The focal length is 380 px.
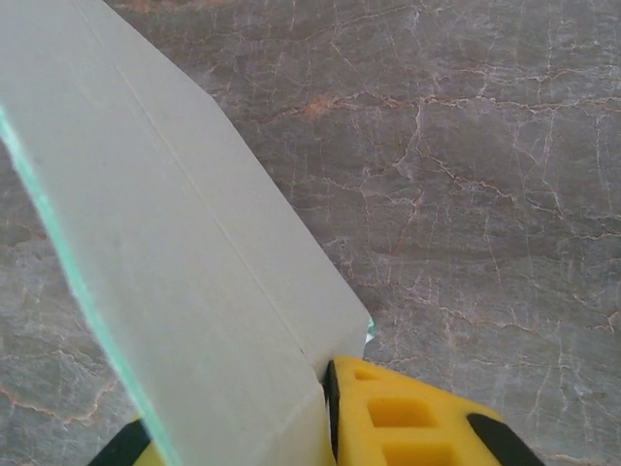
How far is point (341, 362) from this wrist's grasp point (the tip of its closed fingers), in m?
0.012

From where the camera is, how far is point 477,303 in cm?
19.6

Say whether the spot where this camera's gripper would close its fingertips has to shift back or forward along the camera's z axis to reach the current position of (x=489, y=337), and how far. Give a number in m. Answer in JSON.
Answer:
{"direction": "forward", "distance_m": 0.099}

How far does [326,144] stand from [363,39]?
7.2 centimetres

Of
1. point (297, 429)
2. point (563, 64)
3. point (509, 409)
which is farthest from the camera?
point (563, 64)

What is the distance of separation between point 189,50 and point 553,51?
0.228 m

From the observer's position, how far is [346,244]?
0.216 meters

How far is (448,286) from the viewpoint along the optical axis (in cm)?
20.0

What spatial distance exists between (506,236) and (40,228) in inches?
11.79

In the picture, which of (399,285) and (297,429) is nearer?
(297,429)

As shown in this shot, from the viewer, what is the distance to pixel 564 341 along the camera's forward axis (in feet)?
0.606

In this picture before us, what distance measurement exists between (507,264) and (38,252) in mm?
298

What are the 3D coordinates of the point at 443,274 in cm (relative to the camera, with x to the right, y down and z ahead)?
(6.9, 2.4, 20.2)

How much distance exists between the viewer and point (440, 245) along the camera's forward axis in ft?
0.672

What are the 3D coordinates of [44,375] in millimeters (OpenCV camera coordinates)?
(-174, 93, 241)

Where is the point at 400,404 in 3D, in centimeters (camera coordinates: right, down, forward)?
(1.6, 3.2, 7.0)

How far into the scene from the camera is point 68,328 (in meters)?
0.243

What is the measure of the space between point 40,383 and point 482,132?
31.1 cm

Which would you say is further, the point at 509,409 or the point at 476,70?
the point at 476,70

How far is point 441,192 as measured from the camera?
0.210 meters

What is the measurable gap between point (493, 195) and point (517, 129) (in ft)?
0.131

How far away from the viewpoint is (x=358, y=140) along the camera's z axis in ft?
0.739

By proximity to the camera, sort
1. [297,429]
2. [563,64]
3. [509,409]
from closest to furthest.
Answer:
[297,429]
[509,409]
[563,64]

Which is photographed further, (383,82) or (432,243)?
(383,82)

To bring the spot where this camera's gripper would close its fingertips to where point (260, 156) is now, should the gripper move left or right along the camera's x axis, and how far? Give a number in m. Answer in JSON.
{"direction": "left", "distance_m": 0.034}

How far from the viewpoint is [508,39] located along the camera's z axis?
0.217 meters

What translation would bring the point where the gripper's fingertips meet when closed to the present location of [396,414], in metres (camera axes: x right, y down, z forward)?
(0.015, -0.001, -0.022)
